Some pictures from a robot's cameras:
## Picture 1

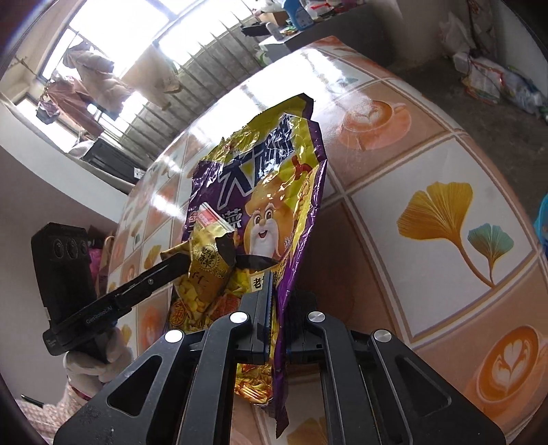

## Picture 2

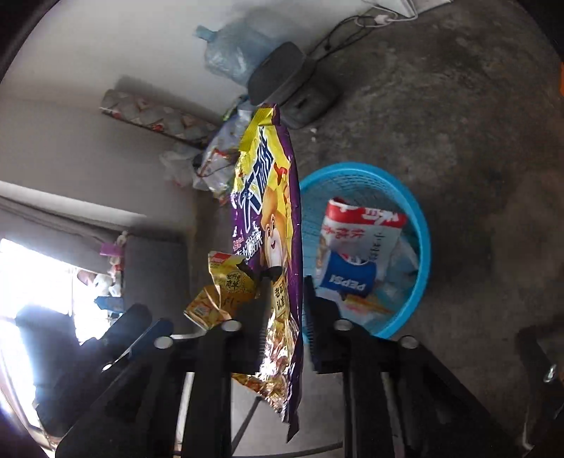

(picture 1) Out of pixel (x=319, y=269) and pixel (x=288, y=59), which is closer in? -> That's pixel (x=319, y=269).
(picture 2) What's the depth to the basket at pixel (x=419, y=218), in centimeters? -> I'd estimate 25.1 cm.
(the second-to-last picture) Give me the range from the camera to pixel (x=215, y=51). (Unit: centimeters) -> About 151.6 cm.
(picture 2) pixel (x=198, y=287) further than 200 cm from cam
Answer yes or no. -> No
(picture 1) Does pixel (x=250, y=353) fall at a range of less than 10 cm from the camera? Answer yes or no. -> Yes
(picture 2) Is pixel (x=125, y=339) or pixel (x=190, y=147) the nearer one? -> Pixel (x=125, y=339), it seems.
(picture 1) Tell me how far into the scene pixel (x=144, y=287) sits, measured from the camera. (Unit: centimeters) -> I'd say 15.8 cm.
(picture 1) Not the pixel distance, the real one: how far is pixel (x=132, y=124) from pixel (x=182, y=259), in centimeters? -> It comes to 255.9 cm.
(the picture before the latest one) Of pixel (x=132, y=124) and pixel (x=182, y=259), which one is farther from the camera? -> I'd go with pixel (x=132, y=124).
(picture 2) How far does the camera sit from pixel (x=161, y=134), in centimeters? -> I'd estimate 106.3 cm.
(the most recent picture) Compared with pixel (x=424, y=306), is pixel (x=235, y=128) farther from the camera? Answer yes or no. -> Yes
